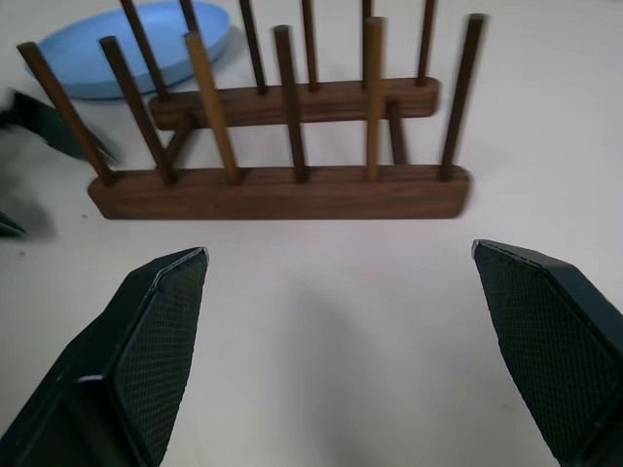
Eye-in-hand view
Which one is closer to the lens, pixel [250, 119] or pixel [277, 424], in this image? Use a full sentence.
Of pixel [250, 119] and pixel [277, 424], the one in front from the camera's view is pixel [277, 424].

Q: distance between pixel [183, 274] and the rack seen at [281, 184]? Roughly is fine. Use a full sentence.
Pixel [183, 274] and the rack seen at [281, 184] sit about 13 cm from each other.

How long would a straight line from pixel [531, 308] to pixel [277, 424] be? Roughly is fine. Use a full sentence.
Between pixel [531, 308] and pixel [277, 424], the distance is 10 cm.

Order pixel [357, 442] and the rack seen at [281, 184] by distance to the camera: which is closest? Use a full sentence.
Of pixel [357, 442] and the rack seen at [281, 184], nearest the camera position is pixel [357, 442].

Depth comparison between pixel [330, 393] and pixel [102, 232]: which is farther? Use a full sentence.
In this photo, of pixel [330, 393] and pixel [102, 232], the more distant one is pixel [102, 232].

